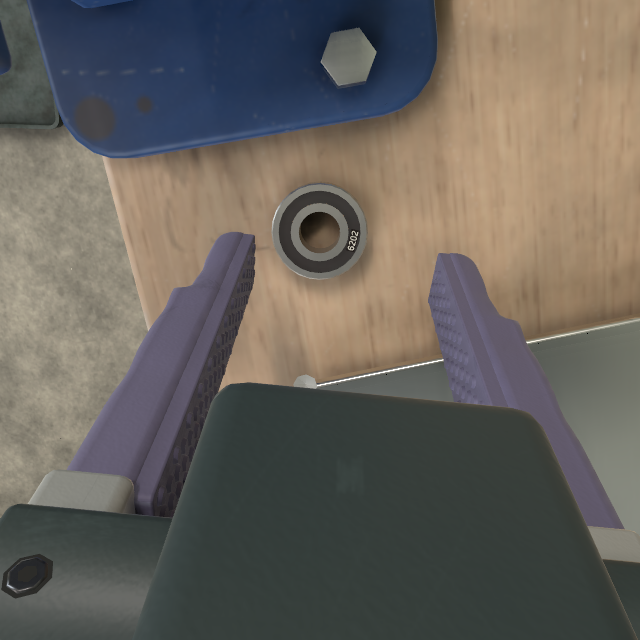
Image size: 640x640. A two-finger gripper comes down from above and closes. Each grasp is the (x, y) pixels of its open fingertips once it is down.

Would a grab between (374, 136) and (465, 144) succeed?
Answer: No

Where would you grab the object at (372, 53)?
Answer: [[287, 52], [409, 68]]

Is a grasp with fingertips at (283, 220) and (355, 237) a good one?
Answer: No

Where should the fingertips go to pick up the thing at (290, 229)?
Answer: [[243, 216], [395, 241]]

